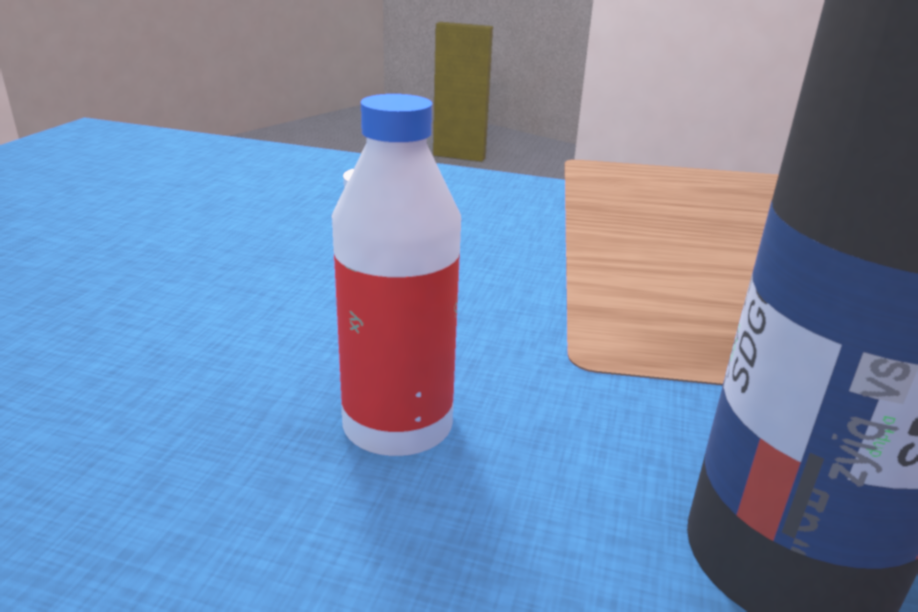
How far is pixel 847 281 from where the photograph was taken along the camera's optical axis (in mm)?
218

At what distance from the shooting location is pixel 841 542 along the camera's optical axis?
0.833 feet

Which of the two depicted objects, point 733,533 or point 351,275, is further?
point 351,275

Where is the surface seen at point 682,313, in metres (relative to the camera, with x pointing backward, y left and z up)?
(-0.498, -0.155, -0.005)

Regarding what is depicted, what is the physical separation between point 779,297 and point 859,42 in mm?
82

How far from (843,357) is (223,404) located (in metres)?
0.302

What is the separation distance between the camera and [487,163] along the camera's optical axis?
3792 mm

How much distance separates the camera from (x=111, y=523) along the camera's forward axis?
31.5 centimetres

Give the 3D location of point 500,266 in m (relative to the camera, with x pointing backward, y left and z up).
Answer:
(-0.557, -0.032, 0.031)

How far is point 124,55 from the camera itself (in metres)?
3.439

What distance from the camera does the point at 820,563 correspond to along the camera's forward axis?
261 mm

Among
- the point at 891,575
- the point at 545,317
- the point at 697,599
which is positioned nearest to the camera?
the point at 891,575

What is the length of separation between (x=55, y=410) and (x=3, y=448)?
0.033m

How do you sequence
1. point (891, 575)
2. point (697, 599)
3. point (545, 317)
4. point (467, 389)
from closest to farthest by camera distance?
point (891, 575) < point (697, 599) < point (467, 389) < point (545, 317)

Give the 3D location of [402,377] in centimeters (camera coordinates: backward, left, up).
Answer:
(-33.8, 2.7, -3.4)

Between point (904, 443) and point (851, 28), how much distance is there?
130 millimetres

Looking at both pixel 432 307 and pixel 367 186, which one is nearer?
pixel 367 186

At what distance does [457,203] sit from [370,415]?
0.357 meters

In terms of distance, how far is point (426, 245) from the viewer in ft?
1.014

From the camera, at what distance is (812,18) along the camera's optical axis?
1.616 m

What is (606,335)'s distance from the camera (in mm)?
469

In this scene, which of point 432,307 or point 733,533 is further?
point 432,307

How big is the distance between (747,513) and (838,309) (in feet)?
0.305
